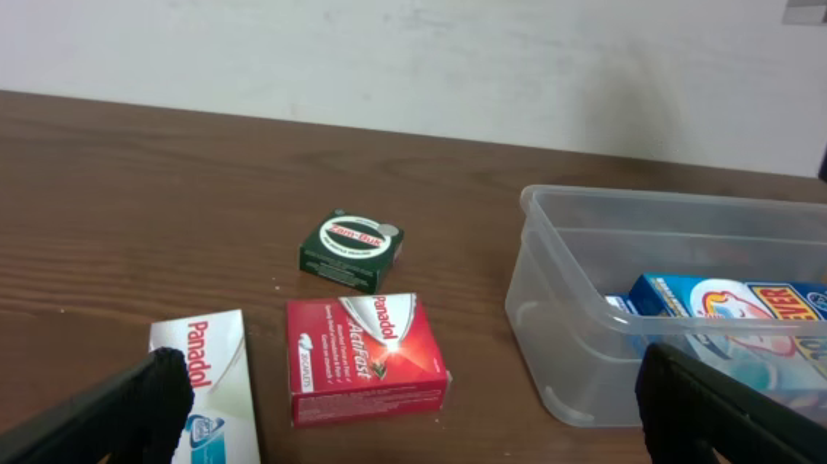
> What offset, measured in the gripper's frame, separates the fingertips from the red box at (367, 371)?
Left by 0.019 m, down by 0.126 m, forward by 0.123 m
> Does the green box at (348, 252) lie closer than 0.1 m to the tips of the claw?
No
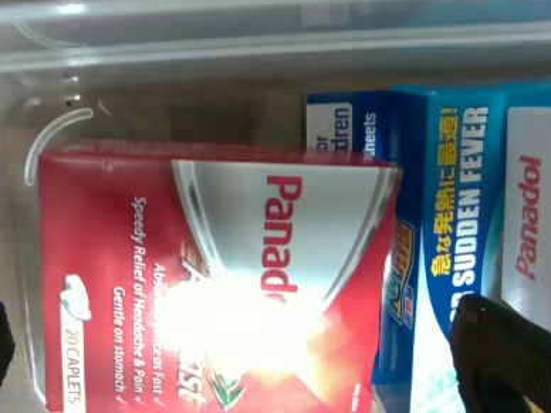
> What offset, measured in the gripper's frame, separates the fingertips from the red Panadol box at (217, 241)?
Right by 0.001 m, up by 0.005 m, forward by 0.020 m
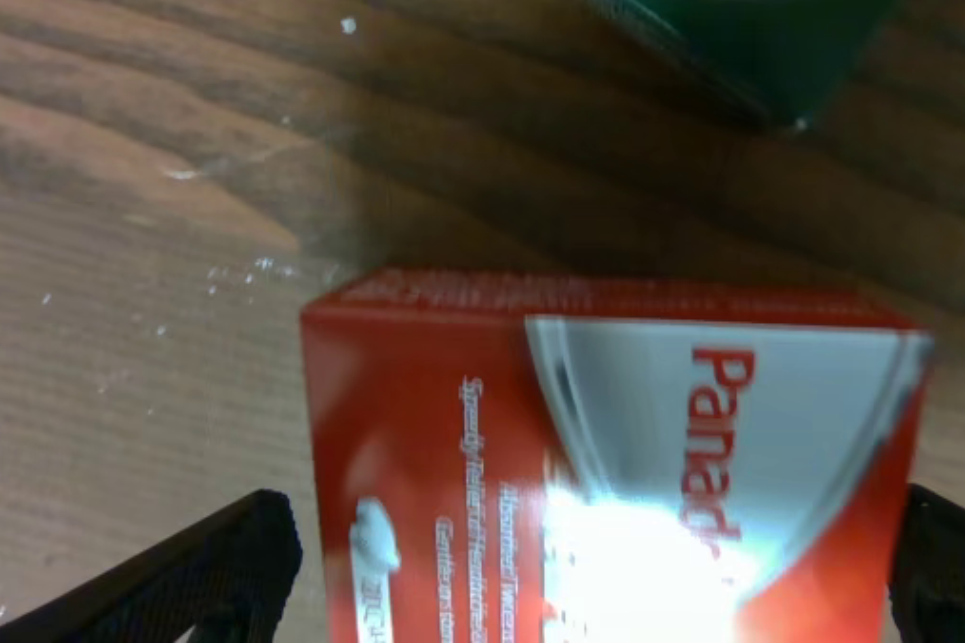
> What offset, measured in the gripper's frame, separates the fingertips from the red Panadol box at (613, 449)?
Right by 0.007 m, up by 0.015 m, back by 0.002 m
